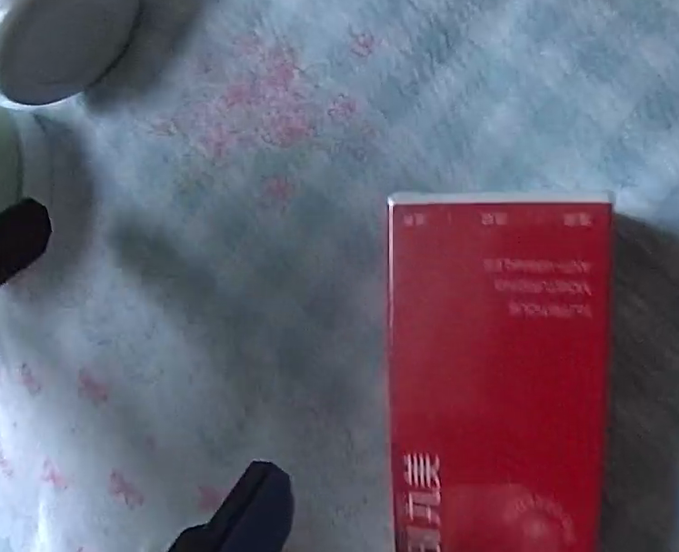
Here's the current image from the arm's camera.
please estimate depth for pixel (51,374)
Measure in cm. Reply in plain English.
The distance between the lens and pixel (51,374) is 19.3 cm.
Checking: how far is pixel (68,297) from my camera right now (cm)? Reply in plain English.
Measured from the camera, pixel (68,297) is 18.6 cm away.
Is it pixel (120,268) or pixel (524,491) that's farther from the camera? Reply in plain English.
Comparing how far pixel (120,268) and pixel (524,491) are from the camera, the farther is pixel (120,268).
How far is pixel (533,396) from me, looking through this camera (cm)? Reply in plain English.
The range from the camera to pixel (533,396) is 9.2 cm.
Is pixel (33,307) nearer the camera than pixel (597,296) is?
no
